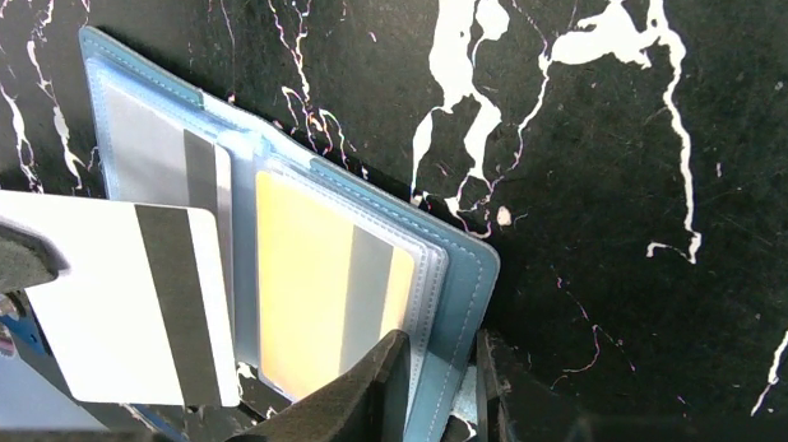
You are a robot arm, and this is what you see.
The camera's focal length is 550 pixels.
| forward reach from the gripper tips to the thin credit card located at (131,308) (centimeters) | 1.5 |
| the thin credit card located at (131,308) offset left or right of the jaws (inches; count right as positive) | -3.6 |
